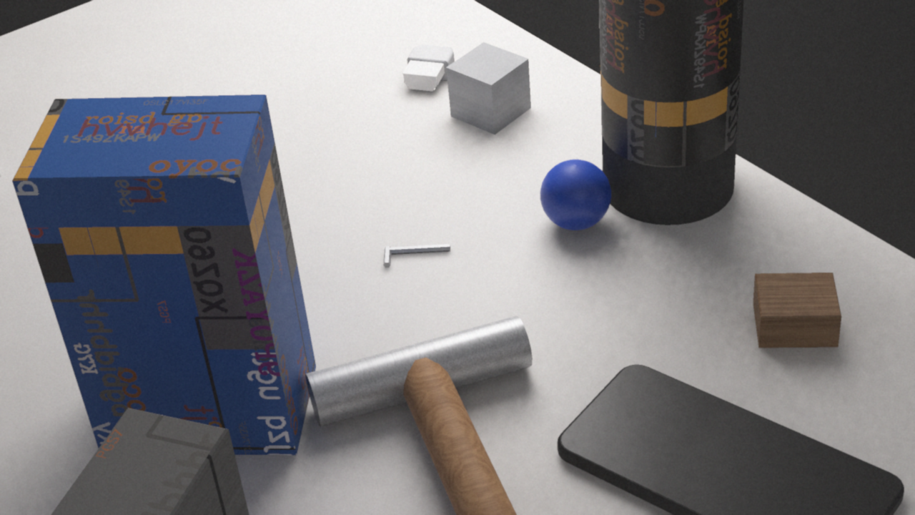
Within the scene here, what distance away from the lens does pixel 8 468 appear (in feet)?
2.407

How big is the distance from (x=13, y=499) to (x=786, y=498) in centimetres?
36.3

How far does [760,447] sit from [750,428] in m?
0.013

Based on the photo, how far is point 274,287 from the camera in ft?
2.239

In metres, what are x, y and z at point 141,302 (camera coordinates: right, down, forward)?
(-0.141, 0.020, 0.670)

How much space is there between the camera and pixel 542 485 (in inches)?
27.52

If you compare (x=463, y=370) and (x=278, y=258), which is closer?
(x=278, y=258)

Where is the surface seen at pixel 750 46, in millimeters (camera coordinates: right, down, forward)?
(436, -314, 2229)

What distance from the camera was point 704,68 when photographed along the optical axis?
0.782 m

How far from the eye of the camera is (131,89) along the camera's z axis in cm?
100.2

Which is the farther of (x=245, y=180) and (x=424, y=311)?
(x=424, y=311)

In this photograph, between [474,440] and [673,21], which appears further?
[673,21]

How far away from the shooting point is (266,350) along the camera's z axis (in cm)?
68.2

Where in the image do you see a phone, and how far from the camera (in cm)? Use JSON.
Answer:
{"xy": [715, 455], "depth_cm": 69.4}

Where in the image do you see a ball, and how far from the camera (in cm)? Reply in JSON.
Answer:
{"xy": [575, 194], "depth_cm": 82.0}

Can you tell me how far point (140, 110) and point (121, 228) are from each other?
5.7 cm

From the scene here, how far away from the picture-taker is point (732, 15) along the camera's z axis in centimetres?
77.5

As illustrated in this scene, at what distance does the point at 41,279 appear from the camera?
0.849 meters

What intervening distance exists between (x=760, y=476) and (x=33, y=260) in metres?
0.434
